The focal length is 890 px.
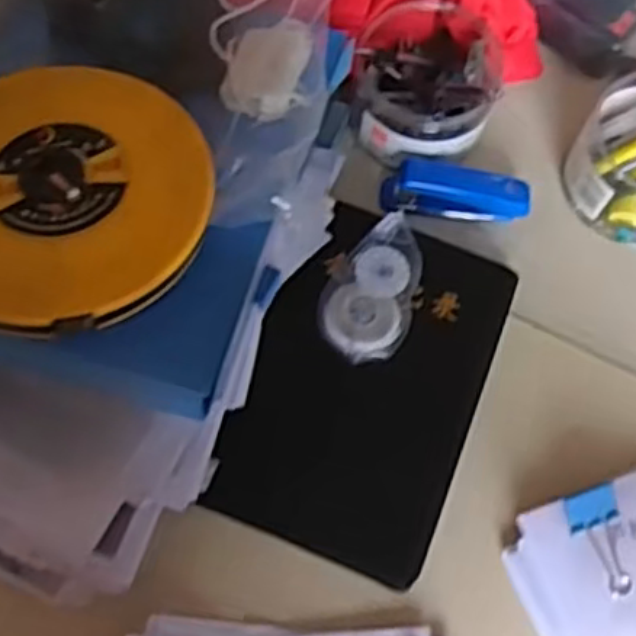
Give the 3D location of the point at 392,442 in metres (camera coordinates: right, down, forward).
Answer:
(0.054, 0.090, 0.654)

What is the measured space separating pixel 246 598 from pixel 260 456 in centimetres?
9.8

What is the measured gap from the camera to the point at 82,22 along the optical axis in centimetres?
62.0

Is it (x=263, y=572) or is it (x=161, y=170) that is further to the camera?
(x=263, y=572)

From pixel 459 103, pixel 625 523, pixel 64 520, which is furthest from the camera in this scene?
pixel 459 103

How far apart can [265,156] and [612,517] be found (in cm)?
35.8

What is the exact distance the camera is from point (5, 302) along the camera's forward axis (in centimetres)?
49.1

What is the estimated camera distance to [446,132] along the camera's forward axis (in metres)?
0.745

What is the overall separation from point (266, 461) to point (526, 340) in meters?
0.223

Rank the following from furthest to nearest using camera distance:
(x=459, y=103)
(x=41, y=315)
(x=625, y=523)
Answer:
1. (x=459, y=103)
2. (x=625, y=523)
3. (x=41, y=315)

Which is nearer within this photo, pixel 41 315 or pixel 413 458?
pixel 41 315

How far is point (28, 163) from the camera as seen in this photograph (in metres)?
0.533

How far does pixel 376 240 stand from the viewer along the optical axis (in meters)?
0.677

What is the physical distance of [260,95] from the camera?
587mm

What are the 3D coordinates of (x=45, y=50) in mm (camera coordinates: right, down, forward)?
(-197, -194, 626)

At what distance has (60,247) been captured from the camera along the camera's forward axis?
51.0cm

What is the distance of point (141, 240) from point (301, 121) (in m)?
0.153

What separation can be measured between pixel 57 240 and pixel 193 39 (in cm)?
19.1

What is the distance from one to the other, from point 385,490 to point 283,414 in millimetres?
91

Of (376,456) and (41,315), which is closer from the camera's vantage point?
(41,315)

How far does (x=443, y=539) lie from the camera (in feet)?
2.113

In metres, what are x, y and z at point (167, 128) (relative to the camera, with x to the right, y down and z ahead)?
(-0.094, -0.119, 0.547)

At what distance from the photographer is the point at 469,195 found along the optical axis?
0.724 metres
